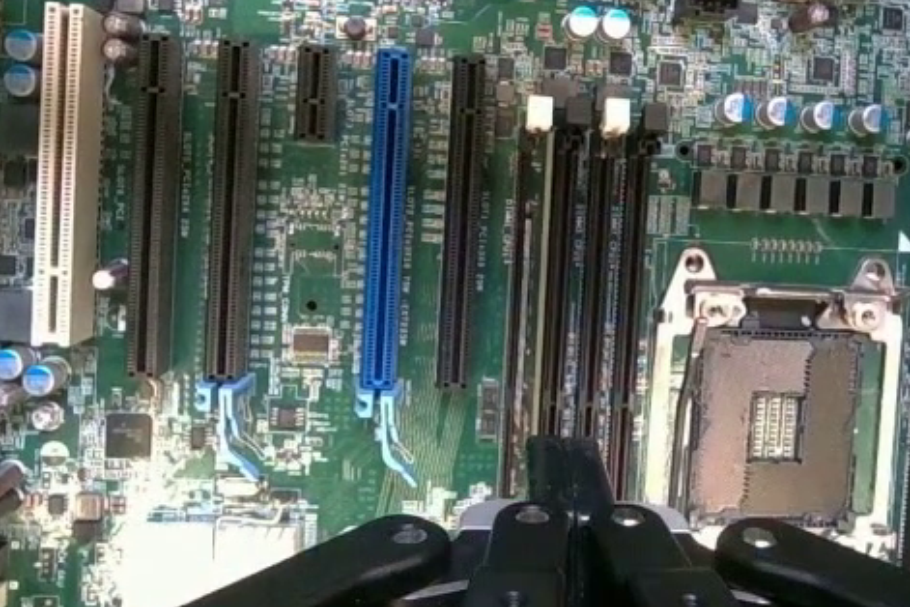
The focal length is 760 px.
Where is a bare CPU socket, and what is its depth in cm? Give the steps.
Position in the image: (775, 412)
Edge pixels: (695, 423), (852, 430)
Size in the image = √((852 − 695)² + (430 − 423)²) = 157 px
Actual size ≈ 4.8 cm
Depth = focal length × actual size / size in the image = 760 × 4.8 / 157 = 23.2 cm
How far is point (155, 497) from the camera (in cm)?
20.6
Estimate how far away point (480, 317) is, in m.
0.214
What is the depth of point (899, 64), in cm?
22.4
